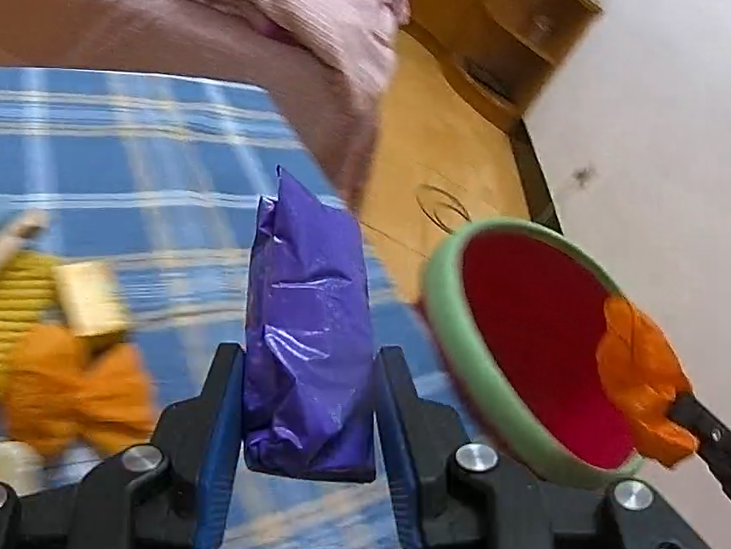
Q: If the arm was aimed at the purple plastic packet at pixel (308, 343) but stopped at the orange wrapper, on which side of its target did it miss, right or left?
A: left
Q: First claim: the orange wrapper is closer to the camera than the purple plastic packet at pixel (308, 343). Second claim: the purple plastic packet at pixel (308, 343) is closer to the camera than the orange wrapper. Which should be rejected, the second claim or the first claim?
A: the first claim
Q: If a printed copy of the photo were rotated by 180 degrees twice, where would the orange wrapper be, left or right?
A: left
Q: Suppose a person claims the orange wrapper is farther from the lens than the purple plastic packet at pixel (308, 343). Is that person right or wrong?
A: right
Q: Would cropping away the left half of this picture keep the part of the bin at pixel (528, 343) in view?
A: yes
